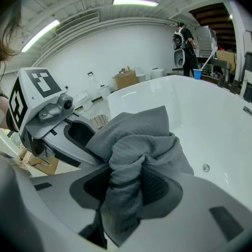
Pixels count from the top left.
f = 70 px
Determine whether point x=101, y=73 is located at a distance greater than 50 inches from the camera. yes
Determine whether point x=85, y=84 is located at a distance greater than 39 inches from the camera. yes
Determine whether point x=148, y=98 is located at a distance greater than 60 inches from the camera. no
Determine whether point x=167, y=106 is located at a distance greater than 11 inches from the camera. yes
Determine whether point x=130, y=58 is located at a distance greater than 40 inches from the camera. yes
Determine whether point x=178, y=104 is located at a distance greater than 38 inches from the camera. no
